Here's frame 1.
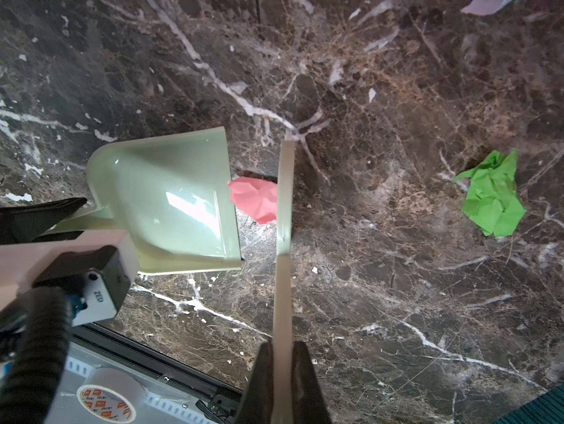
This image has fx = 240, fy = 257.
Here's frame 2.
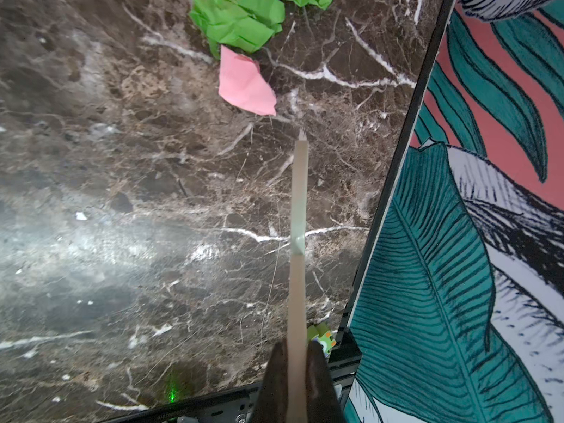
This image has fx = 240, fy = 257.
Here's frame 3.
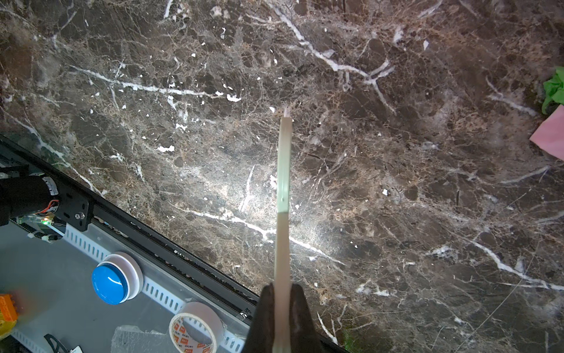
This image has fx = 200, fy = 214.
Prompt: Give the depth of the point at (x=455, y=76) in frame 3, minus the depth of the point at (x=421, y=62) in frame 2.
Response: -59 mm

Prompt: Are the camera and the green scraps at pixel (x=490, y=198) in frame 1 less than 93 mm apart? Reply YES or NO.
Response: NO

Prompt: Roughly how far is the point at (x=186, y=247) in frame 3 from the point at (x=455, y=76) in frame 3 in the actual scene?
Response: about 428 mm

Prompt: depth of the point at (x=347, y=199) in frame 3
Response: about 264 mm

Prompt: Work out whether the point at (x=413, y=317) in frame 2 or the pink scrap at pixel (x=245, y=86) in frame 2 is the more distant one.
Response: the point at (x=413, y=317) in frame 2

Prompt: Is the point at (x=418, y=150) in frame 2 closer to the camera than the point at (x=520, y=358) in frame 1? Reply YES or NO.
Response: NO

